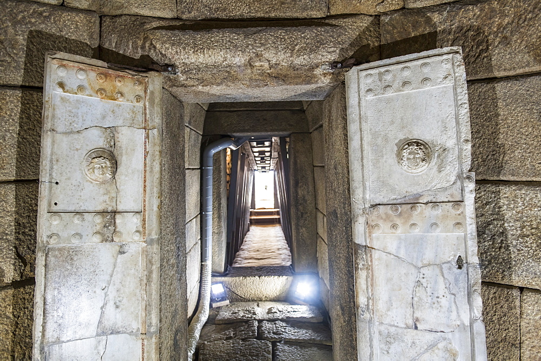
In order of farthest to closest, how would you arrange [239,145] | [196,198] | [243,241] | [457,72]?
[243,241] > [239,145] > [196,198] > [457,72]

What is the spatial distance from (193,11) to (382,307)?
2.01 metres

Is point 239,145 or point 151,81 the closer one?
point 151,81

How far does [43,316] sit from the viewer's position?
121 cm

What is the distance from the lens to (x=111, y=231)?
130 centimetres

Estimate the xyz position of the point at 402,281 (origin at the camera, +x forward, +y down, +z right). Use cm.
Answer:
(128, 53, 68)

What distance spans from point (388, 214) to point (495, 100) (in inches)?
34.5

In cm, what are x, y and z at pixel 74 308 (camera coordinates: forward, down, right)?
(125, 65, -99)

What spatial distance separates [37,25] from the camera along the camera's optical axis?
1.36m

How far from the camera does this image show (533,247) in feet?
4.33

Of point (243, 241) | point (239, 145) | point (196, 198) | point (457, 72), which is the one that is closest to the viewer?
point (457, 72)

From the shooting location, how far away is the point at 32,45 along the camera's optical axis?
1353 mm

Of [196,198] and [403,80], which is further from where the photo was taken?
[196,198]

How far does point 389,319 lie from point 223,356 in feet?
6.00

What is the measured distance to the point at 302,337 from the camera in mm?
2613

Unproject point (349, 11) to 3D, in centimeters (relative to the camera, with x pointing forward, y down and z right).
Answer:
(149, -102, 47)

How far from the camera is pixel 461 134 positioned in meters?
1.24

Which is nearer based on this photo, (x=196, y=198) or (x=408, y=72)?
(x=408, y=72)

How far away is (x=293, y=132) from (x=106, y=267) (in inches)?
99.8

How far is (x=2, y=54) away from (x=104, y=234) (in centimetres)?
111

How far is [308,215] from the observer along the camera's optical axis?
329 cm

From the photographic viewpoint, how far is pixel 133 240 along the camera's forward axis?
1318mm

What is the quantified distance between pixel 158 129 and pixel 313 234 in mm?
2481
